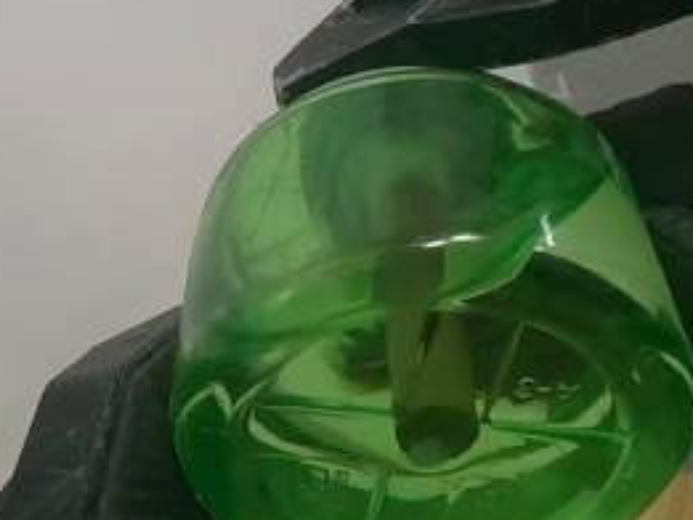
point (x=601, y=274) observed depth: 7.8 centimetres
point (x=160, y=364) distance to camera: 9.1 centimetres
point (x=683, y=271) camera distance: 9.0 centimetres
